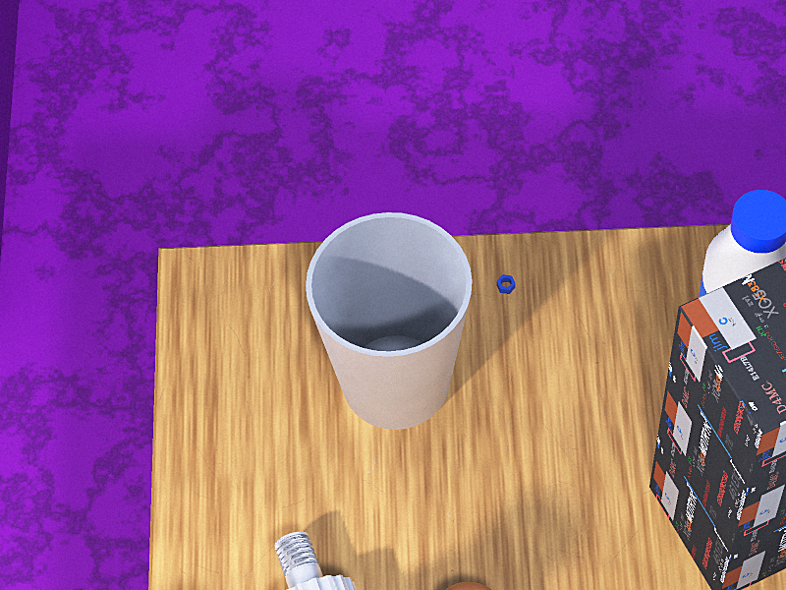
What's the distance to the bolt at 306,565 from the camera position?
Roughly 114.1cm
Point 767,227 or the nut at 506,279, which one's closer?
Point 767,227
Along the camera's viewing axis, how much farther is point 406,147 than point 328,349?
Roughly 125.4cm
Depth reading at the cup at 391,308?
Roughly 122.0cm
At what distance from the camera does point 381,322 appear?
Roughly 122.9cm
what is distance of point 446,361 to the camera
Roughly 115.6cm
